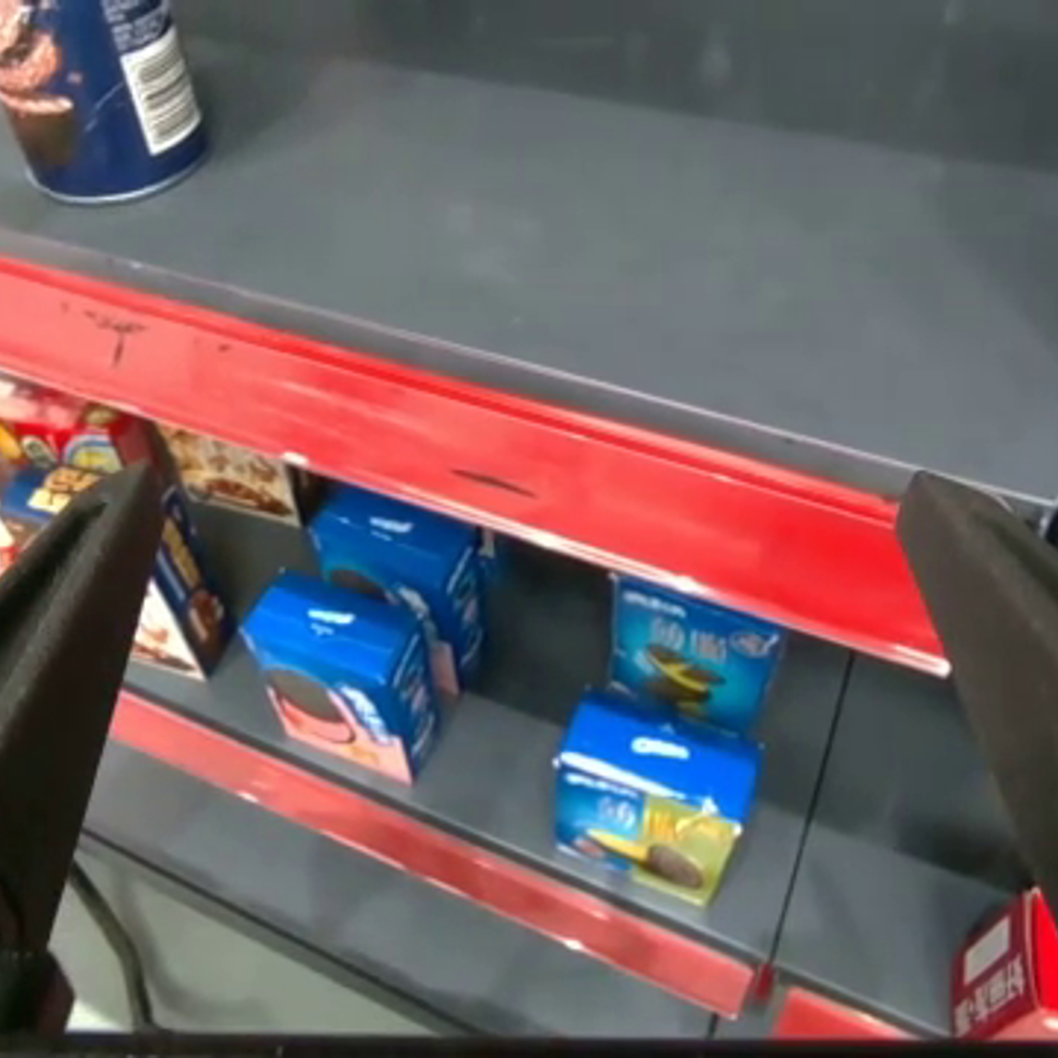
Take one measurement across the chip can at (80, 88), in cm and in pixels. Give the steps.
Actual size ≈ 6.0 cm
Edges: (3, 110), (184, 59)
Apparent size = √((184 - 3)² + (110 - 59)²) = 188 px
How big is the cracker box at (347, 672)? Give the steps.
Actual size ≈ 12.2 cm
Edges: (244, 631), (435, 707)
Apparent size = √((435 - 244)² + (707 - 631)²) = 206 px
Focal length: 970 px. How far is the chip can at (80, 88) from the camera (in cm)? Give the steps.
Distance from the camera = focal length × actual size / apparent size = 970 × 6.0 / 188 = 31.0 cm
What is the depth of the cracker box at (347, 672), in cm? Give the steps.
Distance from the camera = focal length × actual size / apparent size = 970 × 12.2 / 206 = 57.4 cm
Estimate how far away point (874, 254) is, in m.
0.284
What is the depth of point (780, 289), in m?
0.278
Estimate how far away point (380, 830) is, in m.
0.612
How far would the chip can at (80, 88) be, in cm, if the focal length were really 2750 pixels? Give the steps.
Distance from the camera = focal length × actual size / apparent size = 2750 × 6.0 / 188 = 87.8 cm
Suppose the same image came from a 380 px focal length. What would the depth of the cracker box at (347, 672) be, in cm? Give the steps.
Distance from the camera = focal length × actual size / apparent size = 380 × 12.2 / 206 = 22.5 cm
